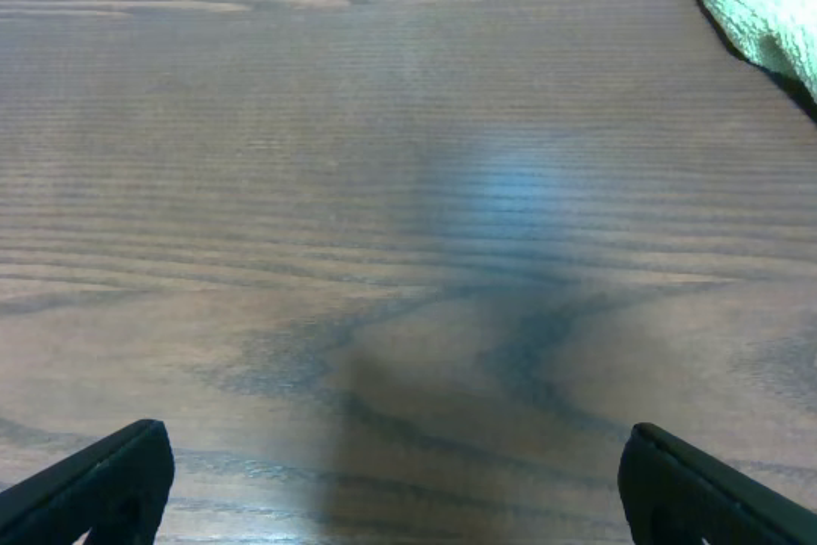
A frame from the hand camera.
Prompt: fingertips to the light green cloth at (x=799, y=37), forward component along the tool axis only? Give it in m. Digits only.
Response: 0.184

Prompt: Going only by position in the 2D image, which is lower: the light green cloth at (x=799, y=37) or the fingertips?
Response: the fingertips

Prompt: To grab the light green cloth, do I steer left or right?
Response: right

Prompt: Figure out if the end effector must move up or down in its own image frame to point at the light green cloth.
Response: up

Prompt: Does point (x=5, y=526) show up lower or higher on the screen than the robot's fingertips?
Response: lower

